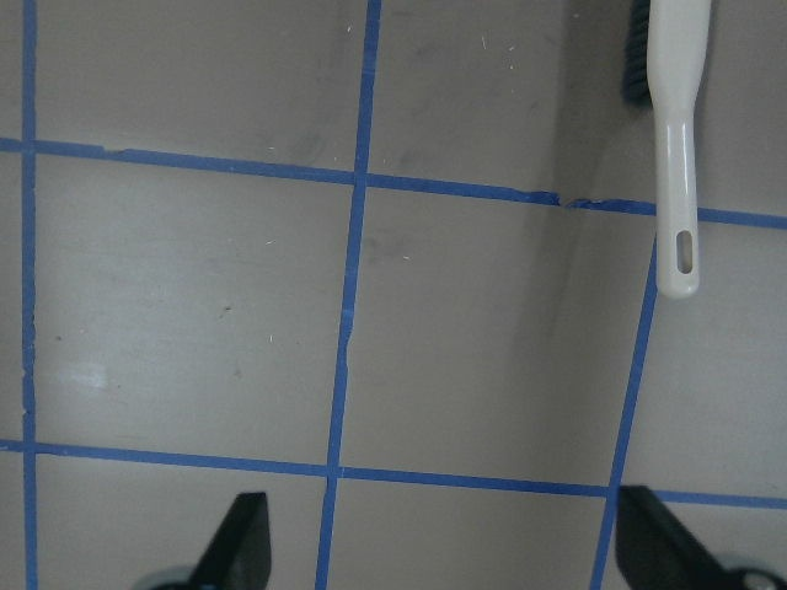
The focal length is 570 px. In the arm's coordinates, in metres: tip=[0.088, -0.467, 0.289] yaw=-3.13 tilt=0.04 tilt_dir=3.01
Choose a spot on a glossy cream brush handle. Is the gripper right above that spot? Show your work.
Glossy cream brush handle: pixel (679, 21)
Going straight down, the gripper lands at: (397, 329)
Gap right in the picture ≈ 0.183 m
Gap up in the picture ≈ 0.205 m
Picture right, in the arm's axes = (cos(yaw), sin(yaw)) = (cos(-3.13), sin(-3.13)) = (-1.000, -0.012)
Picture up, in the arm's axes = (-sin(yaw), cos(yaw)) = (0.012, -1.000)
Move = gap right × picture right + gap up × picture up = 0.183 × (-1.000, -0.012) + 0.205 × (0.012, -1.000) = (-0.181, -0.207) m
Goal = tip + move = (0.088, -0.467) + (-0.181, -0.207) = (-0.093, -0.674) m
Distance to move = √((-0.181)² + (-0.207)²) = 0.275 m
Lined up (within 0.02 m)? 0.275 ≥ 0.02, so no
